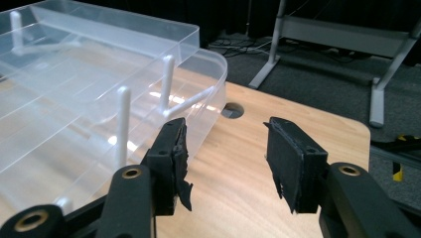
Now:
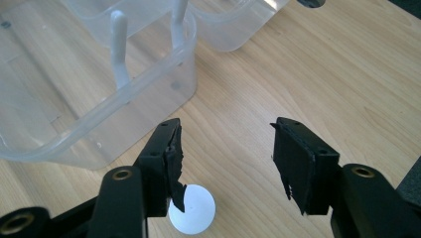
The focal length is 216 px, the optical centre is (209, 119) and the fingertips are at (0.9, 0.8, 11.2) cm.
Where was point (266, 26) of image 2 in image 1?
[205, 142]
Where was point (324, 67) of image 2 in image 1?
[260, 164]
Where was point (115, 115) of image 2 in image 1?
out of view
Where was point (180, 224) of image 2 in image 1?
out of view
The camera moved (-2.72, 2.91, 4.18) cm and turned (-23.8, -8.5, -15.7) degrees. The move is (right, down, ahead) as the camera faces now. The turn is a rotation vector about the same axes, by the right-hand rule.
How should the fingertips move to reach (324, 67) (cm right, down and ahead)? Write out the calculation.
Match in image 1: (260, 164)
Lens distortion: small
Corrected for the turn = (260, 164) rotated by (23.8, 8.5, 15.7) degrees = (292, 91)
Parallax in x = 292 - 324 = -32 px
Pixels from centre = 292 - 209 = 83 px
Depth = (focal length * move right - pixels from centre * move ahead) / parallax = (216 * (-2.72) - 83 * 4.18) / (-32) = (-587.52 - 346.94) / (-32) = -934.46 / (-32) = 29.2 cm
Right of the camera = (x - centre x) * depth / focal length = (324 - 209) * 29.2 / 216 = 15.5 cm
Down from the camera = (y - centre y) * depth / focal length = (67 - 119) * 29.2 / 216 = -7.0 cm
Offset = (right, down, depth) - fingertips = (15.5, -7.0, 29.2) - (0.9, 0.8, 11.2) = (14.6, -7.8, 18.0) cm
Would the fingertips close on that exact spot? no
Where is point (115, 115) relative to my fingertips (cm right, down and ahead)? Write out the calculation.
Match in image 1: out of view, so can't triangulate
Depth by eye: about 18.6 cm
Right of the camera = (x - centre x) * depth / focal length = (115 - 209) * 18.6 / 216 = -8.1 cm
Down from the camera = (y - centre y) * depth / focal length = (115 - 119) * 18.6 / 216 = -0.3 cm
Offset = (right, down, depth) - fingertips = (-8.1, -0.3, 18.6) - (0.9, 0.8, 11.2) = (-9.0, -1.1, 7.4) cm
Would the fingertips close on that exact spot? no
